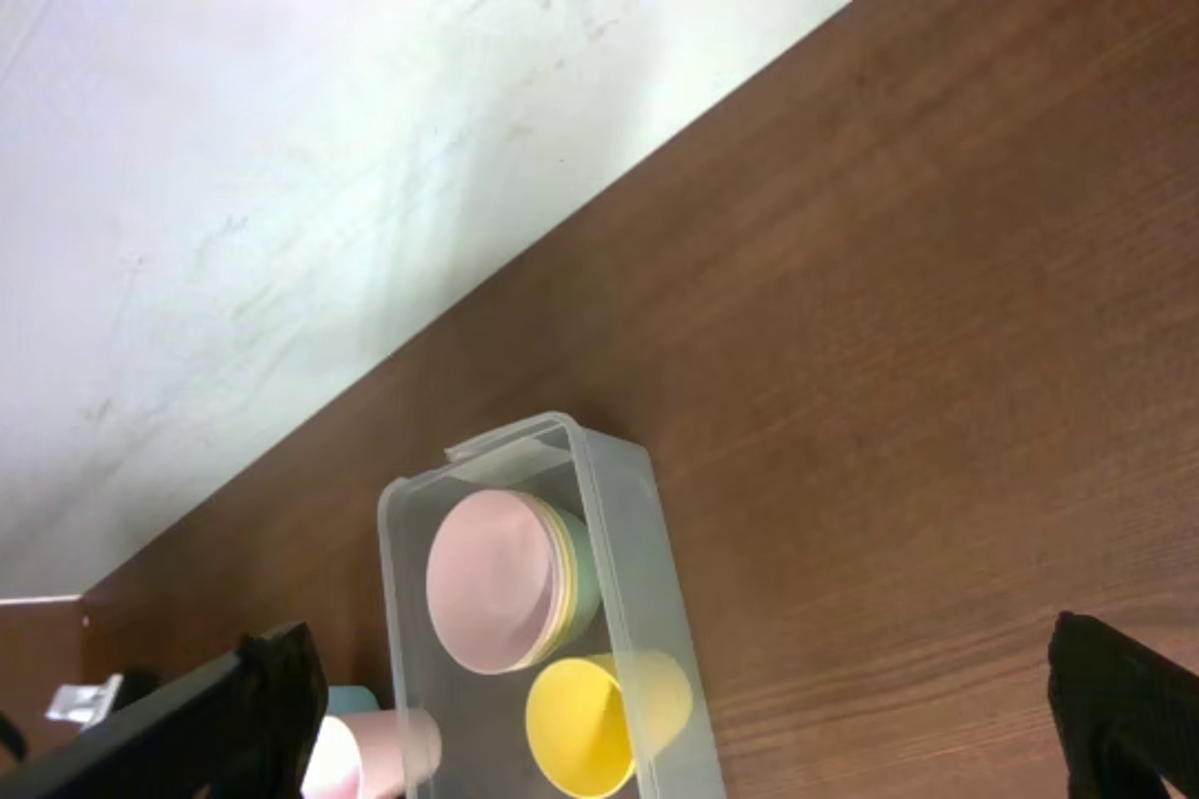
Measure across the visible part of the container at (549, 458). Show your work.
Actual span: about 20.3 cm
Opposite edges: (390, 636), (680, 600)
Apparent span = sqrt((680 - 390)^2 + (636 - 600)^2) = 292 px
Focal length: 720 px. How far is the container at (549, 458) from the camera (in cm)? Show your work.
Distance from the camera = focal length * actual span / apparent span = 720 * 20.3 / 292 = 50.1 cm
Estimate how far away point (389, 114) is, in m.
0.45
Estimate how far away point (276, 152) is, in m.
0.45
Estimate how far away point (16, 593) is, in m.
0.93
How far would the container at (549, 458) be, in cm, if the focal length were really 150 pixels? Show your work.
Distance from the camera = focal length * actual span / apparent span = 150 * 20.3 / 292 = 10.4 cm
